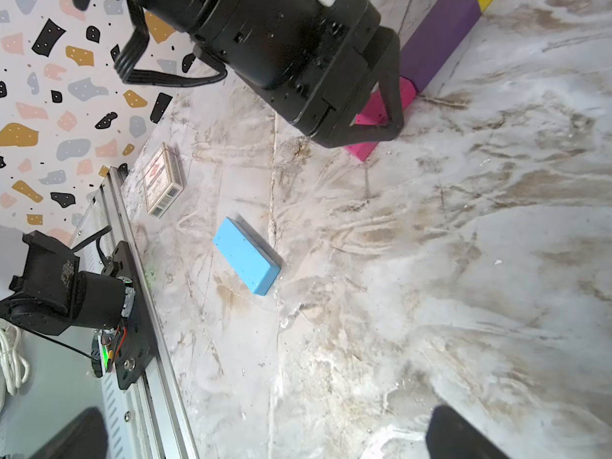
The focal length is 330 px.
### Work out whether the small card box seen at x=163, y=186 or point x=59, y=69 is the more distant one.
point x=59, y=69

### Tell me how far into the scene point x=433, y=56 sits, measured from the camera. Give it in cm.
24.7 cm

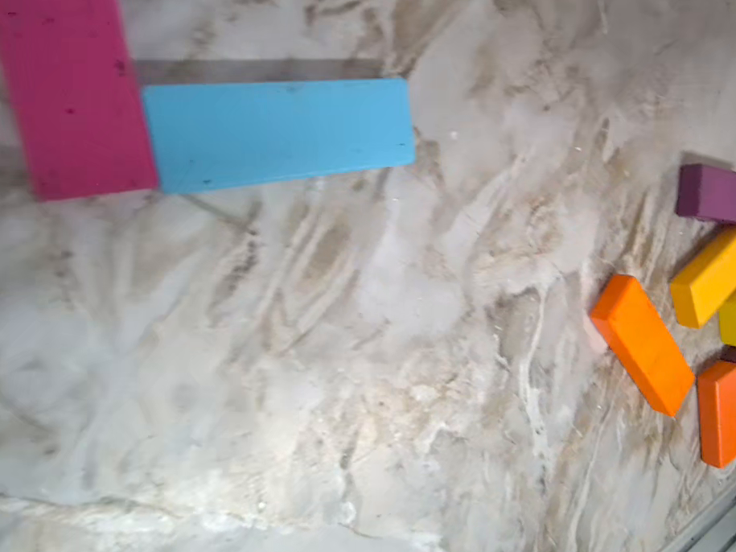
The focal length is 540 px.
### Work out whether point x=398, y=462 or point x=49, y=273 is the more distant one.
point x=398, y=462

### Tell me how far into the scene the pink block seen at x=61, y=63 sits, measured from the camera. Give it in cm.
15.8 cm

